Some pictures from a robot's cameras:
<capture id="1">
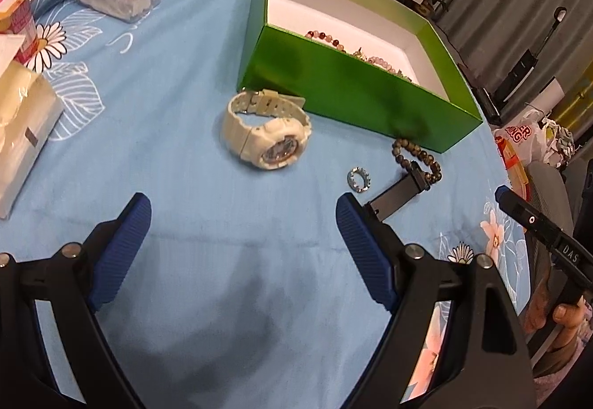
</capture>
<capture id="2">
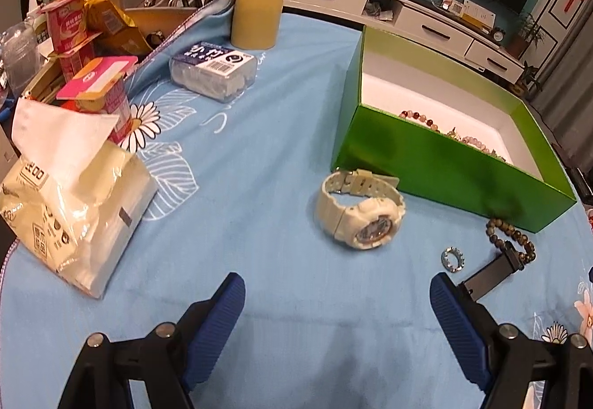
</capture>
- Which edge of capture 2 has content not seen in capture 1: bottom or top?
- top
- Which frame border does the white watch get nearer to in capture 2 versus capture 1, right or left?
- right
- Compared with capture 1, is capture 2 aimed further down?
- no
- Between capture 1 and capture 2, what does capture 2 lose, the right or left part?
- right
